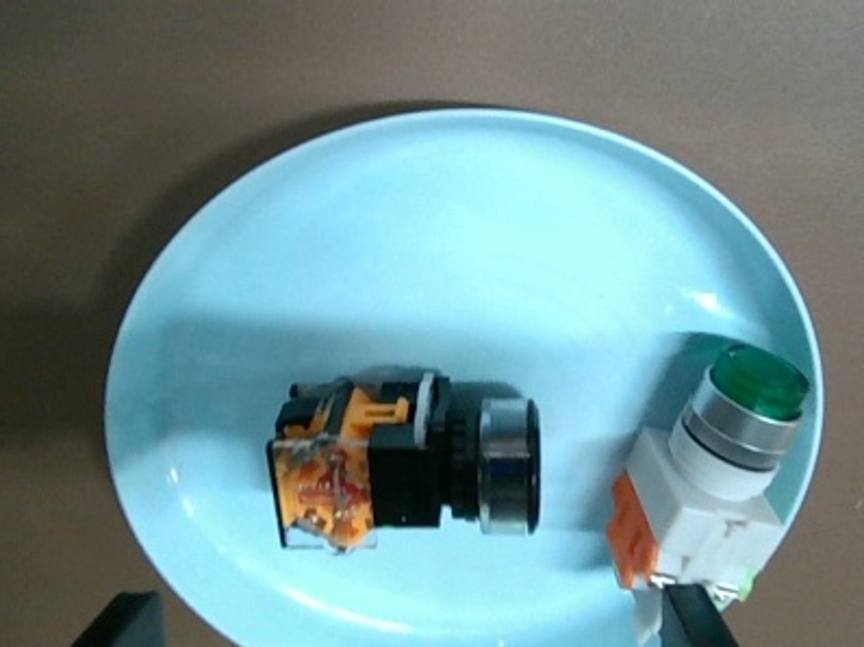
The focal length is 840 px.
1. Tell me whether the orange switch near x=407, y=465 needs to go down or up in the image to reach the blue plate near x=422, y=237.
up
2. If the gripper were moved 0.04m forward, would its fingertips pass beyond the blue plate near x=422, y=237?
no
